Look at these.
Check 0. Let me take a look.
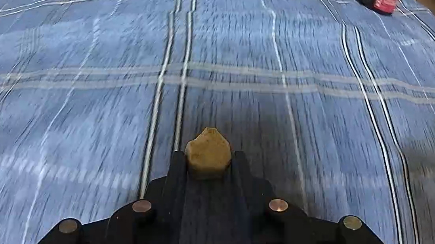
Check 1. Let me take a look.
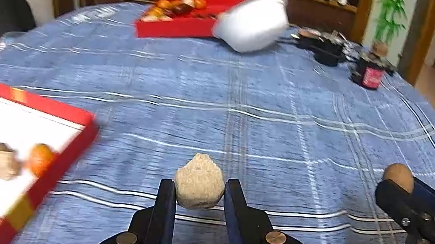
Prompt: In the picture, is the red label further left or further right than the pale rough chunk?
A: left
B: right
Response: B

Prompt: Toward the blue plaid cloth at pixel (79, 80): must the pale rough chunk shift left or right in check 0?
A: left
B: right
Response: A

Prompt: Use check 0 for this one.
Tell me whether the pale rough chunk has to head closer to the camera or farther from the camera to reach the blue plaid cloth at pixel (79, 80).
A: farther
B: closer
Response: A

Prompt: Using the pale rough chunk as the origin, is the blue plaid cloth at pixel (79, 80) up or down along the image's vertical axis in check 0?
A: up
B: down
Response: A

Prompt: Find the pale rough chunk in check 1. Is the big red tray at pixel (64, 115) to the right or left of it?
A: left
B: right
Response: A

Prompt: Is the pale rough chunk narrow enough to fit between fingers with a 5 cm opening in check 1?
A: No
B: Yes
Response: B

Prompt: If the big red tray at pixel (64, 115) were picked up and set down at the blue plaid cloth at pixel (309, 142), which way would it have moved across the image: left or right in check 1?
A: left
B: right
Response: B

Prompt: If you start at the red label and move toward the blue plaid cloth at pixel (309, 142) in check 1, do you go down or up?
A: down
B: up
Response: A

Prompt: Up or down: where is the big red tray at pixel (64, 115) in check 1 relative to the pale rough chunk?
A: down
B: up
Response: B

